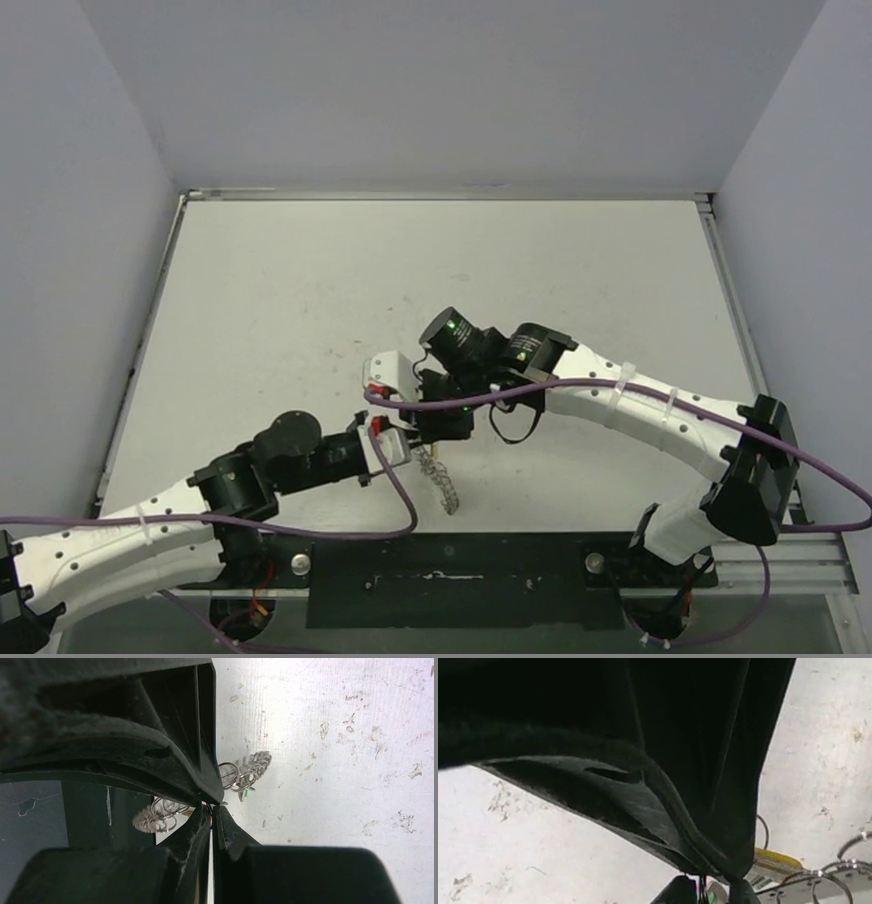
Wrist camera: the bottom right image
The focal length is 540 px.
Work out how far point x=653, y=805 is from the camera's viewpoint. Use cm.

Somewhere near 9.5 cm.

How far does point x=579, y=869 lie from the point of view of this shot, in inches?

14.5 in from the camera.

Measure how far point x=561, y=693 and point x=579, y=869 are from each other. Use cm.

I get 31.4 cm.

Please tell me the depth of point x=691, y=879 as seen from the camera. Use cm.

The depth is 13.7 cm.

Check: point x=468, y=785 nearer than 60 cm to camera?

Yep.

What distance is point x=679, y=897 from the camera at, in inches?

It's about 4.9 in away.

